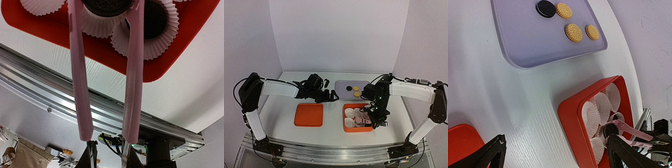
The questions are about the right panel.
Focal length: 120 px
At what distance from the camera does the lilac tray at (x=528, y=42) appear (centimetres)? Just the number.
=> 20.3
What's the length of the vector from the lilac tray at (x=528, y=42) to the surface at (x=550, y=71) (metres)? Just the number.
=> 0.068
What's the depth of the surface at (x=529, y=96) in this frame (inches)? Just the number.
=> 7.5
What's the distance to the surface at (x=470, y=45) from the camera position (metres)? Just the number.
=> 0.146
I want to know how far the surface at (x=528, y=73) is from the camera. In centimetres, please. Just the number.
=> 19.6
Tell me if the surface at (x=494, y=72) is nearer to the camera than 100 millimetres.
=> no
